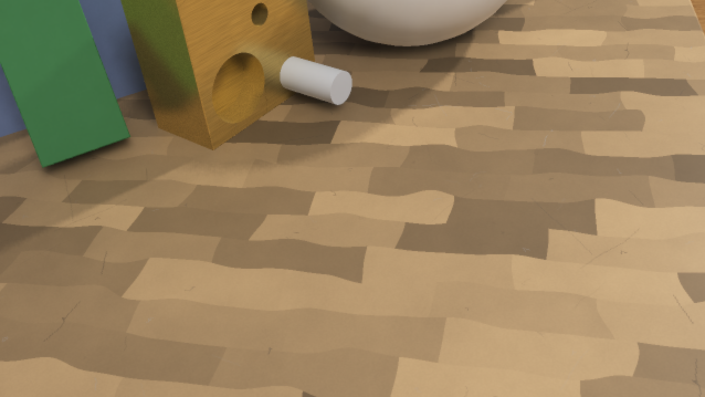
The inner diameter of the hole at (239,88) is 4.1 cm.
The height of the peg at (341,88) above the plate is 3.9 cm.
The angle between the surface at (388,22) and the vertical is 29 deg.
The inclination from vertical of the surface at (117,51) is 0 deg.
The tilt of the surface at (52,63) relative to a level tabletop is 62 deg.
